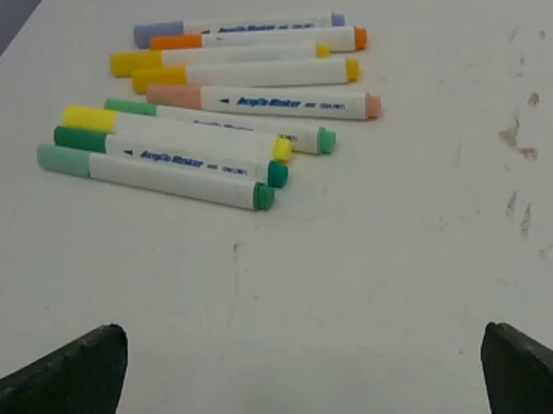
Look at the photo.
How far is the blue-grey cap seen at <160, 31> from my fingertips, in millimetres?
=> Around 263 mm.
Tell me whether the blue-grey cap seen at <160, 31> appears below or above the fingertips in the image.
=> Above.
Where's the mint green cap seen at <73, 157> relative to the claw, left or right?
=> Left.
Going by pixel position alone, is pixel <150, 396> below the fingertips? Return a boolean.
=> True.
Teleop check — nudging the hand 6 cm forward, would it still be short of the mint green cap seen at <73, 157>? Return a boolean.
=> True
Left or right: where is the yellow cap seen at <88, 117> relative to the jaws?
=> Left.
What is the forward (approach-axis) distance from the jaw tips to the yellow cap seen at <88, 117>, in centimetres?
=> Around 16.8 cm.
